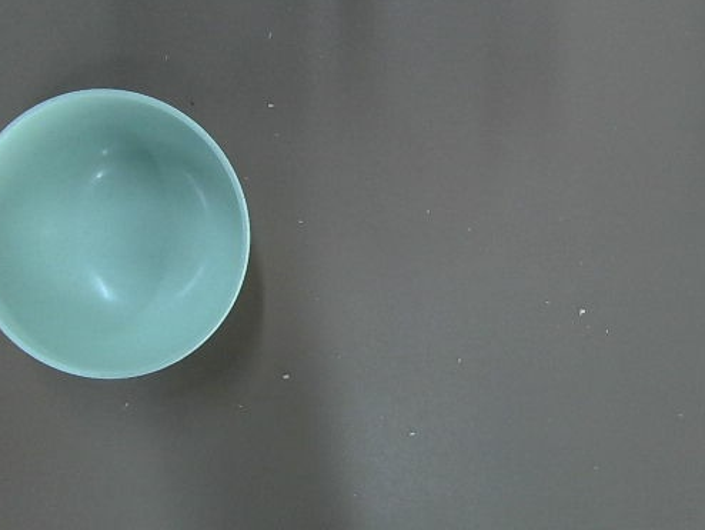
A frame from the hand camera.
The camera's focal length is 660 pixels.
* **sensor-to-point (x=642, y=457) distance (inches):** 14
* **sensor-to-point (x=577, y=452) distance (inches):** 15
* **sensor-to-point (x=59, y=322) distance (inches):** 13
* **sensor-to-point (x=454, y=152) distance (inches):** 14
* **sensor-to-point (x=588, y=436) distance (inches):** 14
